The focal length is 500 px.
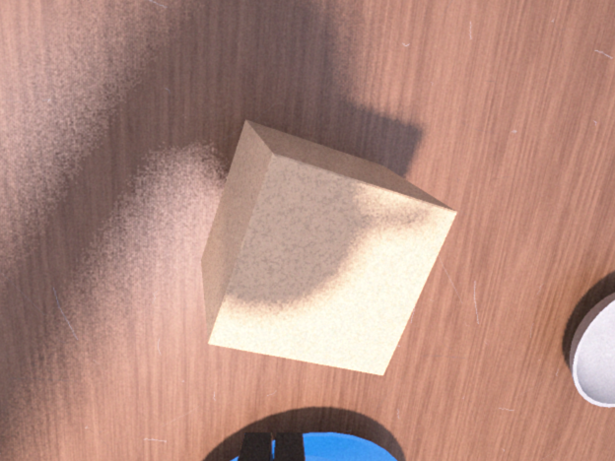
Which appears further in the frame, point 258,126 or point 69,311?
point 69,311

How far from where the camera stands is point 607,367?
420 millimetres

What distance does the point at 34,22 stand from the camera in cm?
24.9

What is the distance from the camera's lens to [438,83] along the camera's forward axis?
12.08 inches

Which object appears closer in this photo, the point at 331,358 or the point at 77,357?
the point at 331,358

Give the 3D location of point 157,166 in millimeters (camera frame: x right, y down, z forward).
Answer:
(-85, -36, 286)

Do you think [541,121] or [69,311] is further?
[541,121]

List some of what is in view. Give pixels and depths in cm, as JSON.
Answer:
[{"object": "box", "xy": [316, 253], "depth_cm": 22.1}]

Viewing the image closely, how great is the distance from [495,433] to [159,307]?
0.984 ft

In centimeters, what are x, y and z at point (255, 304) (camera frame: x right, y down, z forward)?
(-2.3, 3.3, 22.3)

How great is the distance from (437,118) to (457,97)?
0.059ft

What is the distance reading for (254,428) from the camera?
365 mm

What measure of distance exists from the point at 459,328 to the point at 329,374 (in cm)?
10.3

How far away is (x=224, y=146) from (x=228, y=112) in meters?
0.019

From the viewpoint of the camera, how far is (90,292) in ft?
0.991

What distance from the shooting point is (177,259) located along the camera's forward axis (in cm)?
30.8

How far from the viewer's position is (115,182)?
0.931ft

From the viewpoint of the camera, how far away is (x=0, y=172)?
268mm
